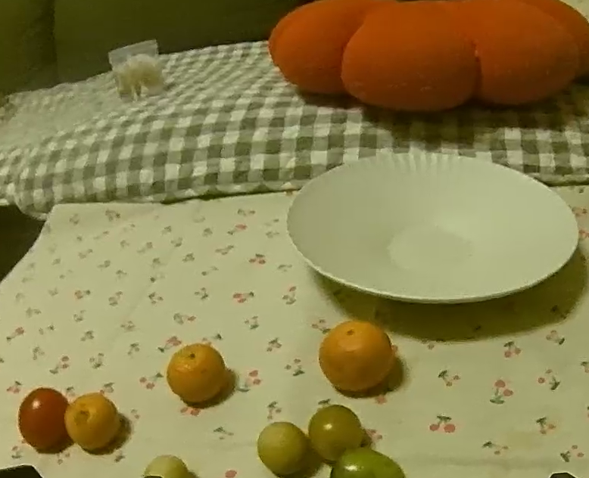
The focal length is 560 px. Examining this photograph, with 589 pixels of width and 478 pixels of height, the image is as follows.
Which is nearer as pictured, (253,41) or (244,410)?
(244,410)

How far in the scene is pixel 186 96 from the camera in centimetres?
66.9

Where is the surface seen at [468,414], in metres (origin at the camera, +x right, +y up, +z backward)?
(0.093, -0.093, -0.282)

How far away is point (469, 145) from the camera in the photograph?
19.94 inches

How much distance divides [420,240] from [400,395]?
157mm

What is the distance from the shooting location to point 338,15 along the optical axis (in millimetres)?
549

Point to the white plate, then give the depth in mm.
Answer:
(540,268), 337 mm

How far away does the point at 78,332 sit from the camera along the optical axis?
1.344 ft

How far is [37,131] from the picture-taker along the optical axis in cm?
76.3

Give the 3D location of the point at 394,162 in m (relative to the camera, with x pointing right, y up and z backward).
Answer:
(0.084, 0.067, -0.478)

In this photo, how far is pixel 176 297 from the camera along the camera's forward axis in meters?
0.43

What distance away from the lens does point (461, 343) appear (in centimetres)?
32.7

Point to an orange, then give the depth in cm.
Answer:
(356, 355), 29.8 cm

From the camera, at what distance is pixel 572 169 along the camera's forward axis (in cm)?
46.8

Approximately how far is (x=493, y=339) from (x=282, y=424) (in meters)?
0.14

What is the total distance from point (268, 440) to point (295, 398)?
0.05 m

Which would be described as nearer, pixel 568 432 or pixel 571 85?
pixel 568 432

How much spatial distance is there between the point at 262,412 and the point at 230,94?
42.2 centimetres

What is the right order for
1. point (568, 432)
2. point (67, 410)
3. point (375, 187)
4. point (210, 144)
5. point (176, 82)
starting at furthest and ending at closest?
point (176, 82) → point (210, 144) → point (375, 187) → point (67, 410) → point (568, 432)
